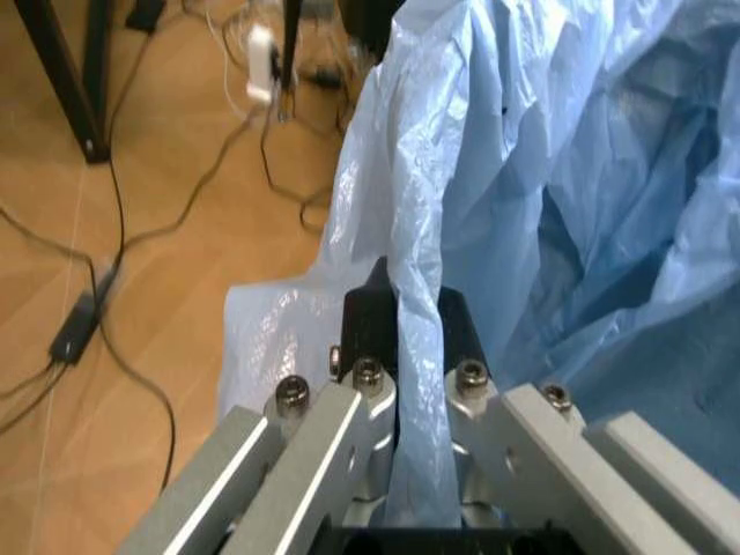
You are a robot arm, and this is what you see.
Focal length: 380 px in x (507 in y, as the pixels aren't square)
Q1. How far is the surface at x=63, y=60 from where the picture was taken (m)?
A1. Around 0.873 m

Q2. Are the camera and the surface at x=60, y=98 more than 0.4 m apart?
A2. Yes

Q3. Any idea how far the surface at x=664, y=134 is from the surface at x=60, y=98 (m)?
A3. Around 1.199 m

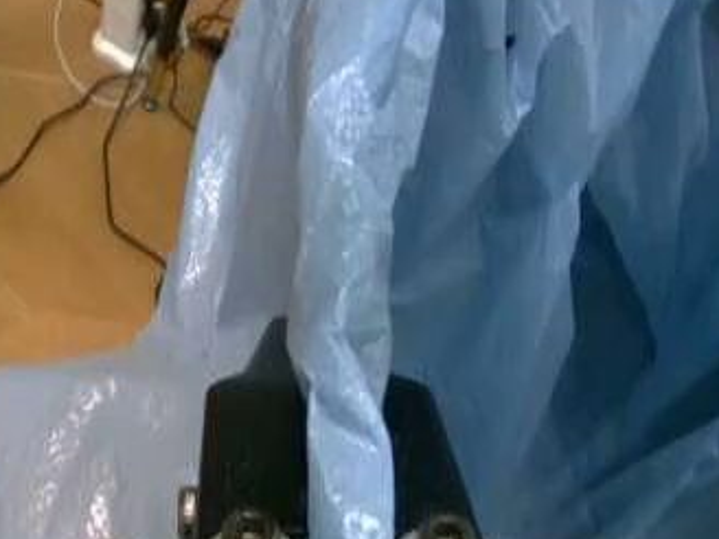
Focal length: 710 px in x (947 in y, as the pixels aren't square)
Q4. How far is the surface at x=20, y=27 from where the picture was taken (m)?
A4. Around 1.272 m

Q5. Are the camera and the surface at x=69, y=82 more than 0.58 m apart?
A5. Yes

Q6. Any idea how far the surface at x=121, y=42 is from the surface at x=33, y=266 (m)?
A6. Around 0.405 m

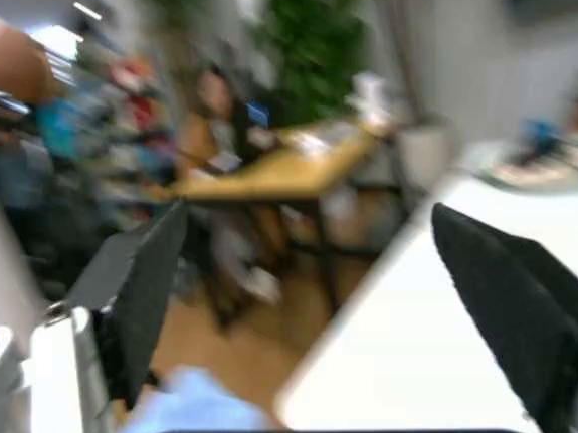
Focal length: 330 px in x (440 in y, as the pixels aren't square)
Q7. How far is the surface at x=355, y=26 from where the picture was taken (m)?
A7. Around 2.506 m

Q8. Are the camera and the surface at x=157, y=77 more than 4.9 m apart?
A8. No

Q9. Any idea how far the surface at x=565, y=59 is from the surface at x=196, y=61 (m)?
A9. Around 3.081 m

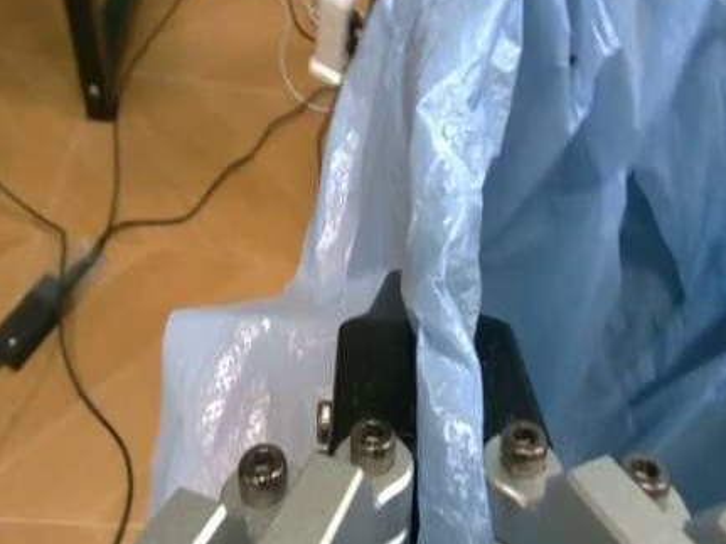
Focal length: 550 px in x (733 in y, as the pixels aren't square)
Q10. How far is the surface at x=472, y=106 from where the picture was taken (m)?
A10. Around 0.112 m

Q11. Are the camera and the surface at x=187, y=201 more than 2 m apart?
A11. No

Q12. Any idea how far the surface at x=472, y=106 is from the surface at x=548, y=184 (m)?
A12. Around 0.057 m

